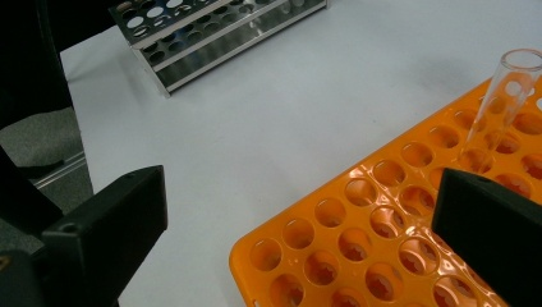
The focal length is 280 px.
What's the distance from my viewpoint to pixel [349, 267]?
14.6 cm
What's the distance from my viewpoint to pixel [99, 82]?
37.2 cm
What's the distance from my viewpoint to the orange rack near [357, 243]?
15.8 cm
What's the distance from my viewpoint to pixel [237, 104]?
30.1 cm
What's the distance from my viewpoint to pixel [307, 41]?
33.7 cm
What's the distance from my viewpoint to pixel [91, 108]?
34.5 cm
